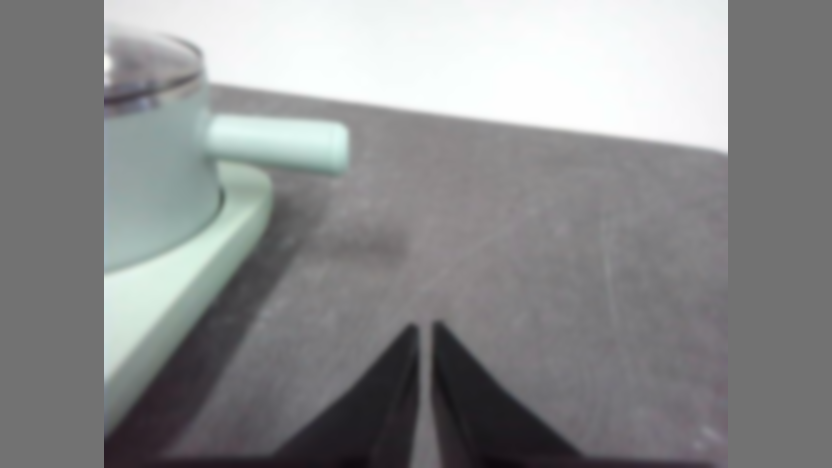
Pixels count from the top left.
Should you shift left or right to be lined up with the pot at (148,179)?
left

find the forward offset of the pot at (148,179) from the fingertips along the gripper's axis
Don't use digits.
twelve centimetres

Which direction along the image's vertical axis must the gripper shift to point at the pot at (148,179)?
up

